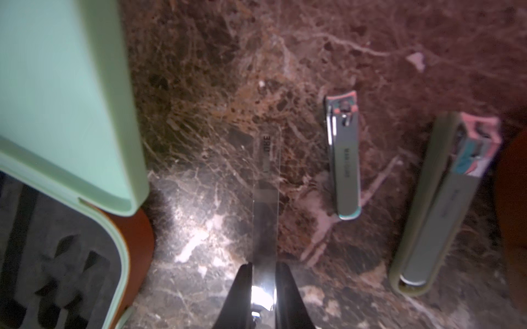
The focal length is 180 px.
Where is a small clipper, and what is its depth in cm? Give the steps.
Location: (465, 139)
Opposite edges: (418, 294), (473, 115)
Size in pixels = sqrt((473 - 418)^2 + (294 - 115)^2) = 187 px
Actual size: about 8.4 cm
Distance from the camera = focal length * actual size / size in pixels = 180 * 8.4 / 187 = 8.1 cm
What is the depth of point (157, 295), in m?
0.111
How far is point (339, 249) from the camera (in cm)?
10.0
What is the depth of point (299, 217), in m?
0.099
